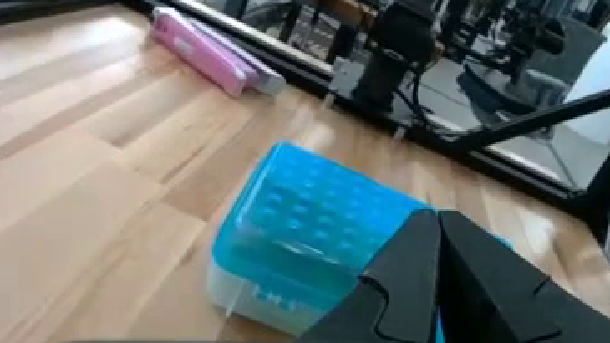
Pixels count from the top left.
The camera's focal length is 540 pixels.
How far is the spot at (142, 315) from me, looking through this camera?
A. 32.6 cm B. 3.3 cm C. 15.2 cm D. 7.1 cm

A

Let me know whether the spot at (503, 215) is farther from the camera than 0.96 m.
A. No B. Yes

A

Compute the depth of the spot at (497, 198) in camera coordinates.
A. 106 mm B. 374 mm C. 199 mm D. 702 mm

D

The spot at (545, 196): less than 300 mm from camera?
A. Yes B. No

B

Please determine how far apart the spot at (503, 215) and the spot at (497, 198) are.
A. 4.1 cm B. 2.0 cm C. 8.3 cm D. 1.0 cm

A

